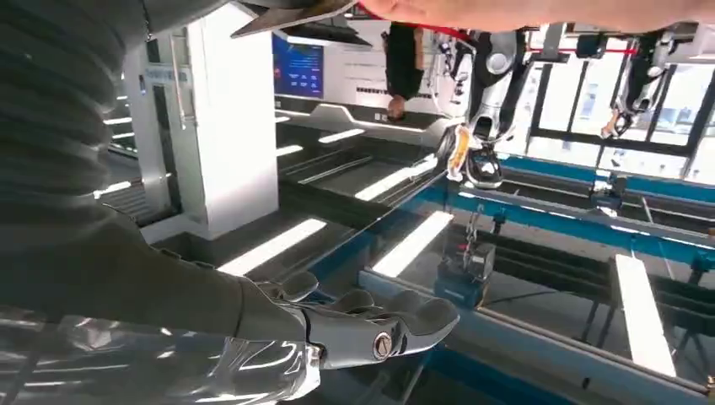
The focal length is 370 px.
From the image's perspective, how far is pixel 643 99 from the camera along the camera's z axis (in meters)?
3.202

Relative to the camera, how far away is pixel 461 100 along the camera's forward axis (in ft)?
21.426

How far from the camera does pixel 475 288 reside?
2094 mm
